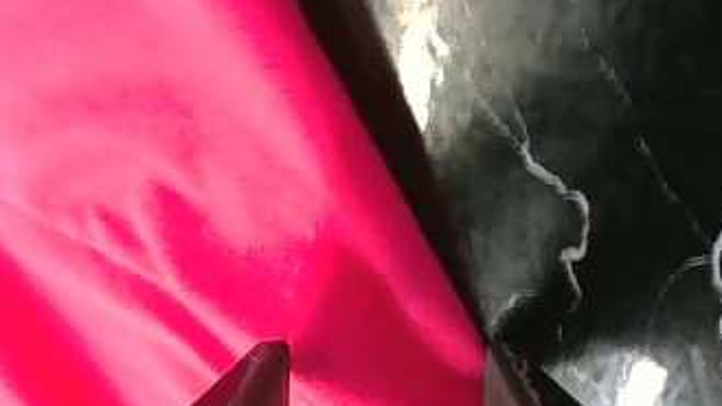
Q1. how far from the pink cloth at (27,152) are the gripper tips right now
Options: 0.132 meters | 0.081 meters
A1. 0.081 meters

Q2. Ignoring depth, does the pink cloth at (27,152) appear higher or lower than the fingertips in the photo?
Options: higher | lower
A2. higher

